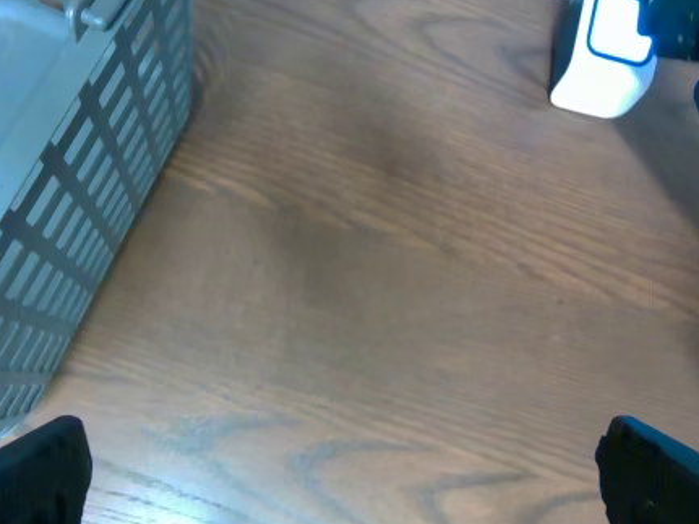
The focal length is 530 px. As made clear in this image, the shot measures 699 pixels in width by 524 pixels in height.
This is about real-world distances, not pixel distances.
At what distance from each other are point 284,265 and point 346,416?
148 millimetres

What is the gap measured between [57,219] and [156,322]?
182 millimetres

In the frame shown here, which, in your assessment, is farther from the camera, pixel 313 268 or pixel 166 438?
pixel 313 268

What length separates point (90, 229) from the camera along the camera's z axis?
35.9 centimetres

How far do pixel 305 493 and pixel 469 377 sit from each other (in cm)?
18.1

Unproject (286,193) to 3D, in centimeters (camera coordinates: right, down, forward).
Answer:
(-6.2, -6.6, 51.3)

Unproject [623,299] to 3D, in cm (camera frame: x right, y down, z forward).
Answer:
(27.9, 3.8, 54.0)

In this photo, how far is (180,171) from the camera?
50.2 cm

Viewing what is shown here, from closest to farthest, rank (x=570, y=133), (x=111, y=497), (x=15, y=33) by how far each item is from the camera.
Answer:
(x=111, y=497) < (x=15, y=33) < (x=570, y=133)

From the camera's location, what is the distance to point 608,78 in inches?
21.13

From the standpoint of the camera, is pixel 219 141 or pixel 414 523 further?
pixel 219 141

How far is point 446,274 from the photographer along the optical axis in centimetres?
51.7

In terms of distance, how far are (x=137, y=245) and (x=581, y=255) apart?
1.438 feet

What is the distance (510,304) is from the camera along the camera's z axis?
52.0 centimetres

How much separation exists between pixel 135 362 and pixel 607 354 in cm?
44.5

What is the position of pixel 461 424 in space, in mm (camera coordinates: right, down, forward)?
(102, 148, 483)

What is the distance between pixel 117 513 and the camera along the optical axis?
0.42m

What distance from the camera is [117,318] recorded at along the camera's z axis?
459 millimetres

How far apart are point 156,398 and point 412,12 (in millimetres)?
485

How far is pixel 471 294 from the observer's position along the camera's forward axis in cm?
51.6

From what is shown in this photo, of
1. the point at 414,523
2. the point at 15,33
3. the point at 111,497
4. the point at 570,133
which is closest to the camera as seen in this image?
the point at 111,497

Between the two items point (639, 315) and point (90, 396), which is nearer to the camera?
point (90, 396)

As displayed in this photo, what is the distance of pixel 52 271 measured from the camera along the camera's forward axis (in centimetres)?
32.7
